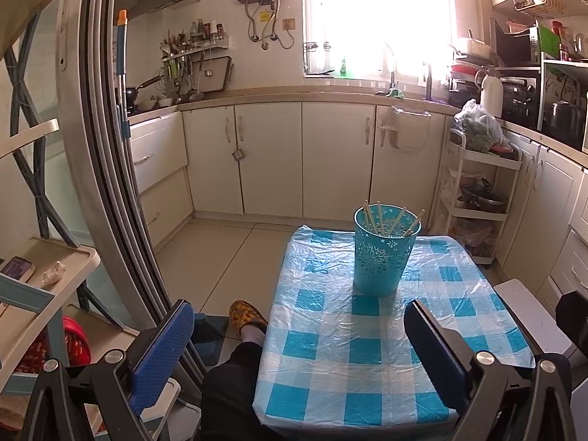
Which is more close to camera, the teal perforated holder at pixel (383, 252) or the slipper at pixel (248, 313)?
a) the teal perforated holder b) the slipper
a)
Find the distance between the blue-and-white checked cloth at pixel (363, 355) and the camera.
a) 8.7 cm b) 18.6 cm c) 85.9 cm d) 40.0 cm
d)
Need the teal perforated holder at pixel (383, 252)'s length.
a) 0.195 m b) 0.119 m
a)
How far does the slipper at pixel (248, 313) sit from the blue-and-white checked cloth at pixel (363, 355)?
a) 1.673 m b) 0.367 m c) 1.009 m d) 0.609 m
d)
